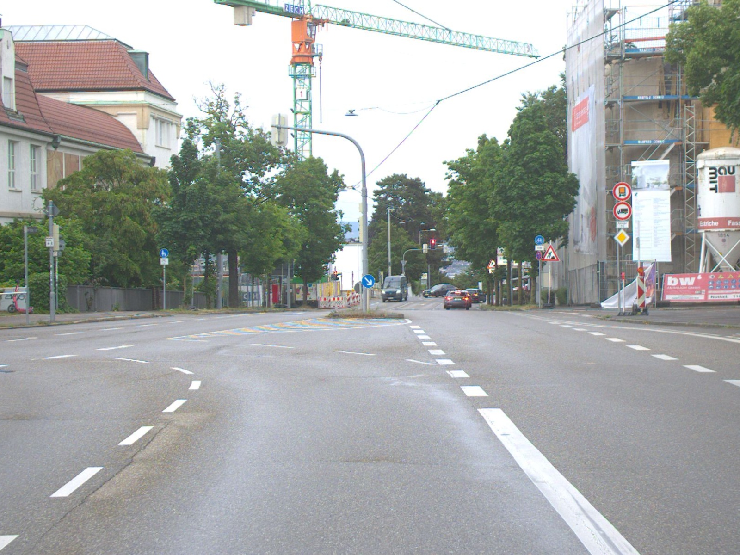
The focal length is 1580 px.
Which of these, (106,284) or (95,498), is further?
(106,284)

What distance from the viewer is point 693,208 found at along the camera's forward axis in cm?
7196

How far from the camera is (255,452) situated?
42.6 feet

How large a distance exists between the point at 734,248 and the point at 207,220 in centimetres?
2398

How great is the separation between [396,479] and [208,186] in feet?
206

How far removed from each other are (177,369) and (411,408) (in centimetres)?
696

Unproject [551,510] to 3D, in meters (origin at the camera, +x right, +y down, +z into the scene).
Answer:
(1.10, 1.40, 9.58)

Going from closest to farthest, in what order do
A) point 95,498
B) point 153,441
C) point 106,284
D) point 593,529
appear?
point 593,529 → point 95,498 → point 153,441 → point 106,284

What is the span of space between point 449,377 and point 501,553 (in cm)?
1300

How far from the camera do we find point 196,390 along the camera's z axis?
19323 mm

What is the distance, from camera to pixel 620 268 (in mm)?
78168

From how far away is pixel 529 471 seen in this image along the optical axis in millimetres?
11591

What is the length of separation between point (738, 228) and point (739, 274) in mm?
1907

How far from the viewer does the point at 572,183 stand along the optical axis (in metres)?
71.4

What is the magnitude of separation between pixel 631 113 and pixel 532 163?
632 centimetres

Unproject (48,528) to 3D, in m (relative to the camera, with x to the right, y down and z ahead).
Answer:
(-1.87, 1.46, 9.27)

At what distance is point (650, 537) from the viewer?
29.3 feet

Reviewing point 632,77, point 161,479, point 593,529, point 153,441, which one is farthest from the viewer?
point 632,77

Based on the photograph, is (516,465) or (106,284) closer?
(516,465)

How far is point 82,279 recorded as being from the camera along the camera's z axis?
6193cm

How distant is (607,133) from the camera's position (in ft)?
243

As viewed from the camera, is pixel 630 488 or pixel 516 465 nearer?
pixel 630 488

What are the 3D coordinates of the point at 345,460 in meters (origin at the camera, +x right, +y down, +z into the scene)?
(-0.19, 1.41, 12.26)
